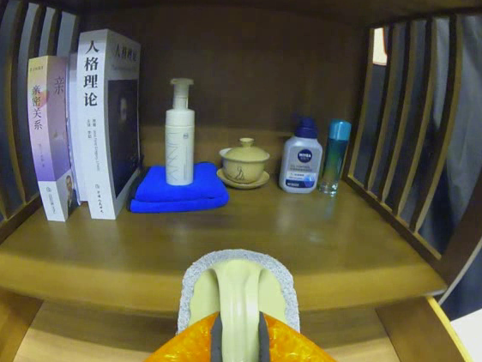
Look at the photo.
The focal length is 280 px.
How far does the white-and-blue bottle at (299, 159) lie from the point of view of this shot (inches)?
Roughly 16.5 inches from the viewpoint.

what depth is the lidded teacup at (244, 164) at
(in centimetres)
Depth: 41.5 centimetres.

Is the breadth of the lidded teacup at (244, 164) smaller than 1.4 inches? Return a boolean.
False

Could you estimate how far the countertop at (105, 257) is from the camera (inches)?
Close to 10.2 inches.

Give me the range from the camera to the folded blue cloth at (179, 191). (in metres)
Depth: 0.366 metres.

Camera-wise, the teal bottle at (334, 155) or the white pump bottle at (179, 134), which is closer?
Closer: the white pump bottle

